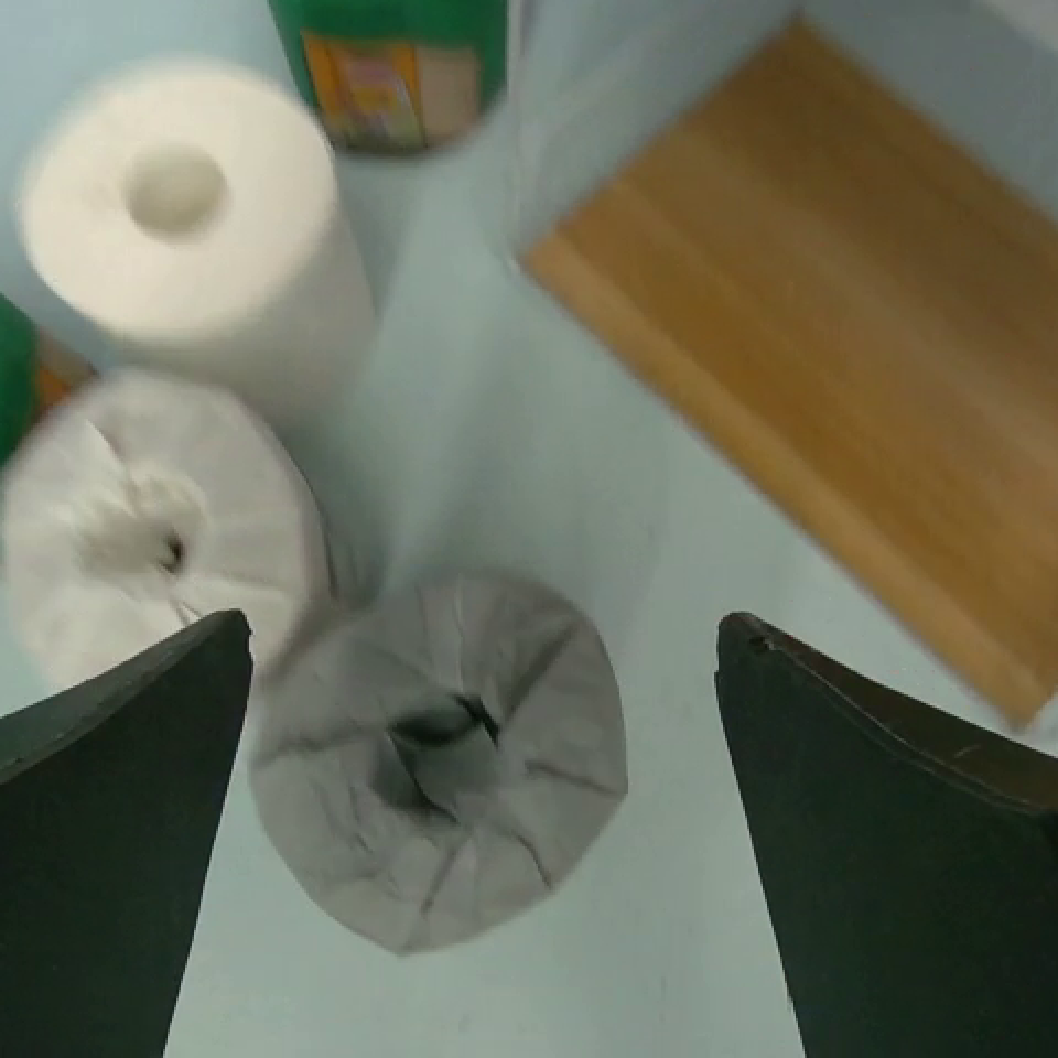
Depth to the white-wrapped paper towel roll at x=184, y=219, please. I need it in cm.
around 31.5 centimeters

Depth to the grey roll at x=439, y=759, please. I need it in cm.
around 25.9 centimeters

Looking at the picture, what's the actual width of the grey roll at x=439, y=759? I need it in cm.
around 10.7 centimeters

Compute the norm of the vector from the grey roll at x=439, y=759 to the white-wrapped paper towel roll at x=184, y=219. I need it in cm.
around 21.5 centimeters

